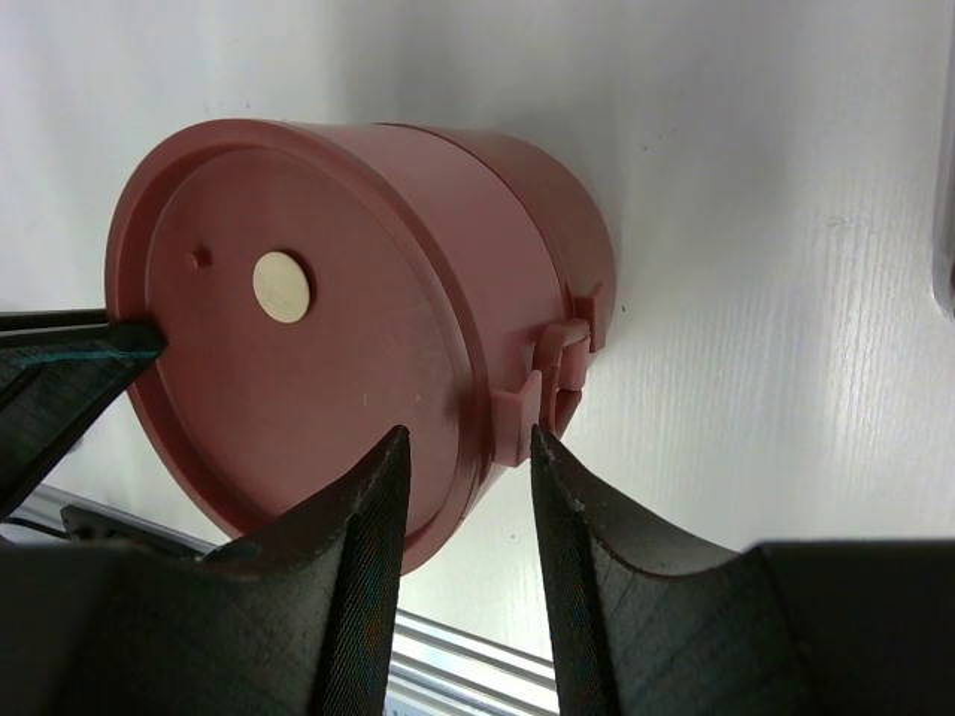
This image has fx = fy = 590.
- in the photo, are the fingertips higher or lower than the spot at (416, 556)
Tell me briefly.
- The fingertips are higher in the photo.
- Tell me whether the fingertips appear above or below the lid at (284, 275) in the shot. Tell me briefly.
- In the shot, the fingertips are below the lid at (284, 275).
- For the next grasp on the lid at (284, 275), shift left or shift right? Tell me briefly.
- In the photo, the lid at (284, 275) is found to the left of the gripper.
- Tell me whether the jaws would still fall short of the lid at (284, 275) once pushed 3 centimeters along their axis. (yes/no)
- yes
